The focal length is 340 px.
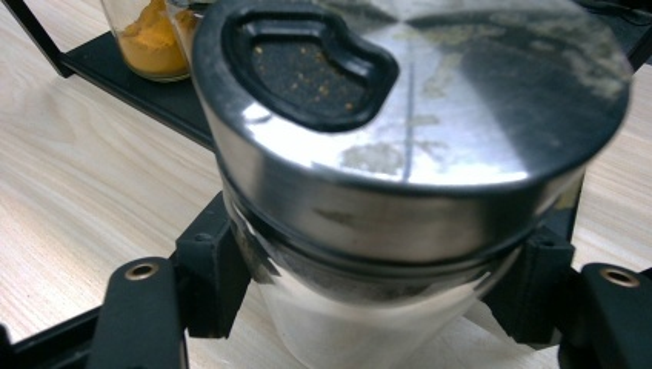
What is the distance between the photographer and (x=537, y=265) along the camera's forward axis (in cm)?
7.0

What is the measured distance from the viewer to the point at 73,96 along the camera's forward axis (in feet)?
0.90

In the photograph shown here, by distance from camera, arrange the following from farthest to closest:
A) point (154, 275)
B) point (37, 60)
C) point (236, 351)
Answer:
point (37, 60) > point (236, 351) > point (154, 275)

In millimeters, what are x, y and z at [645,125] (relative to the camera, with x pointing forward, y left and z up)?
(271, -260, 48)

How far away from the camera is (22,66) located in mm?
294

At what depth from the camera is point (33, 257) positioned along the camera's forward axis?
18.9cm

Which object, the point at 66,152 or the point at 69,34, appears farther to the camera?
the point at 69,34

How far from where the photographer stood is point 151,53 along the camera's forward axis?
0.24 metres

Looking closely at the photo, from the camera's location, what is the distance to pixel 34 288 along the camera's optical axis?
0.18 m

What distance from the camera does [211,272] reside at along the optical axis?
70 mm

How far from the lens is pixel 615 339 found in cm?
5.0

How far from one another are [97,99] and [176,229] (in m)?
0.15

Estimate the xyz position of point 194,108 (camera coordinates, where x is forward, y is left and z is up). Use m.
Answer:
(0.253, 0.099, 0.058)

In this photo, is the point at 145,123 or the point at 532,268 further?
the point at 145,123

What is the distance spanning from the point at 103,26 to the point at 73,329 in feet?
1.25

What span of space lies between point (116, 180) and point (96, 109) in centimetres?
8.2

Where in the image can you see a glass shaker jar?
(399, 185)
